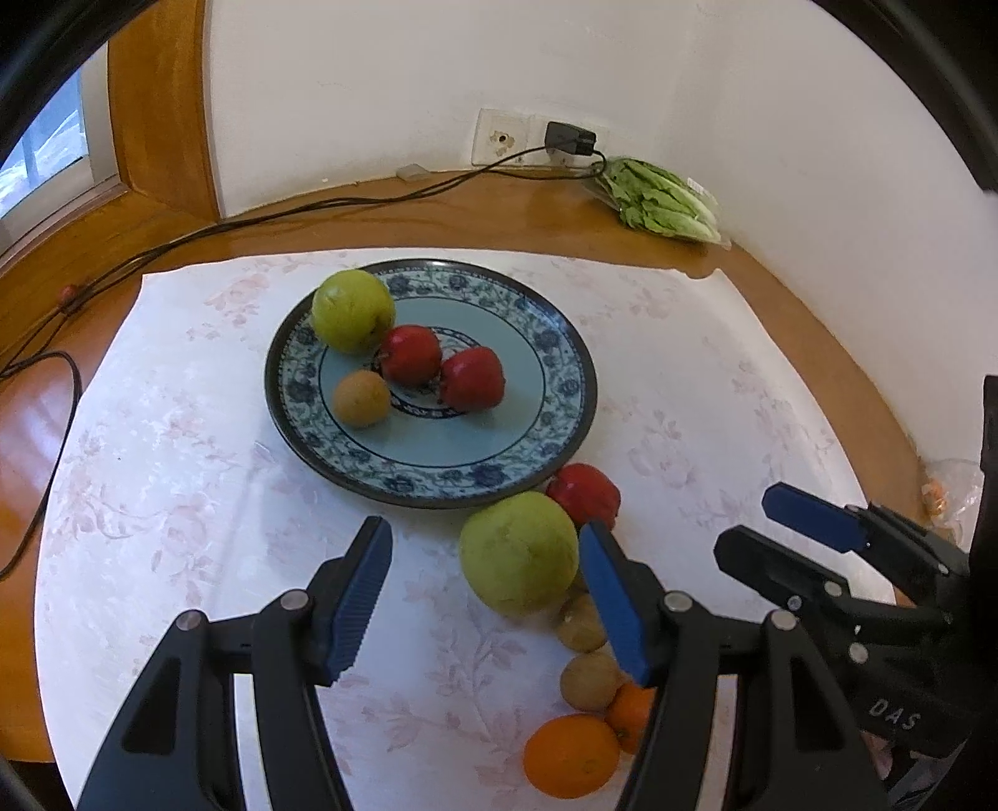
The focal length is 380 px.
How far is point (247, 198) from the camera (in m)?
0.304
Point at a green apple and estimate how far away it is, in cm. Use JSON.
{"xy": [351, 305], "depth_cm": 17.2}
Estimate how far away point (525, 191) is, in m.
0.422
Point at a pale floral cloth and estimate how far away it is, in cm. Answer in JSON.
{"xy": [181, 502], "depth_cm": 13.7}
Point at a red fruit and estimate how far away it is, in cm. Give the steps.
Location: (473, 384)
Opposite edges: (440, 386), (503, 372)
Apparent size = sqrt((503 - 440)**2 + (386 - 372)**2) = 65 px
Real size ~ 3.0 cm
Depth = focal length * real size / apparent size = 380 * 3.0 / 65 = 17.5 cm
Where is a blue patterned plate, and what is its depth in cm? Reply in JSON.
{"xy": [431, 454], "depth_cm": 17.5}
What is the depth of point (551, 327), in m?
0.230
